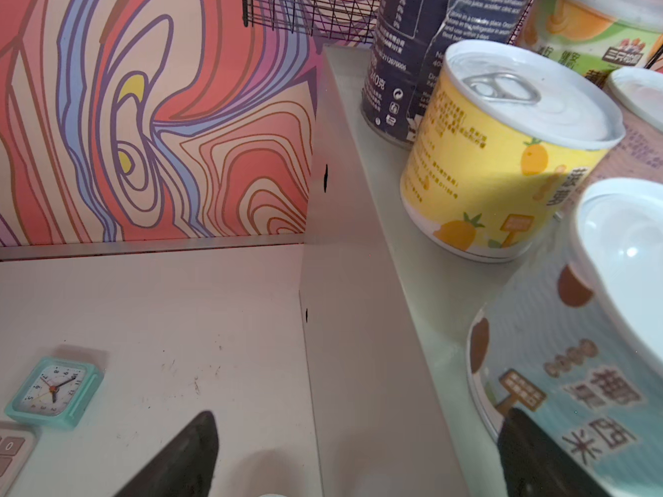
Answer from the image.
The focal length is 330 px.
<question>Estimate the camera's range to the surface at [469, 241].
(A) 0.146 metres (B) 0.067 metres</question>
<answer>(A) 0.146 metres</answer>
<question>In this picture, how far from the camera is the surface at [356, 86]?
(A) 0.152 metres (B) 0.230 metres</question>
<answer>(B) 0.230 metres</answer>
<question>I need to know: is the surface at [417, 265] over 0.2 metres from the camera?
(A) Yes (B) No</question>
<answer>(B) No</answer>
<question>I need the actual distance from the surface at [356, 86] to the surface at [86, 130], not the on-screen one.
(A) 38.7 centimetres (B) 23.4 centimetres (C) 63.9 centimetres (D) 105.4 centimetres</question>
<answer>(A) 38.7 centimetres</answer>
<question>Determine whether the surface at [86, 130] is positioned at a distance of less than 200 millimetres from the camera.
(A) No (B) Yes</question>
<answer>(A) No</answer>
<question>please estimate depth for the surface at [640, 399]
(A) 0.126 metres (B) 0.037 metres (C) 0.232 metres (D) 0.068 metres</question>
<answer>(D) 0.068 metres</answer>
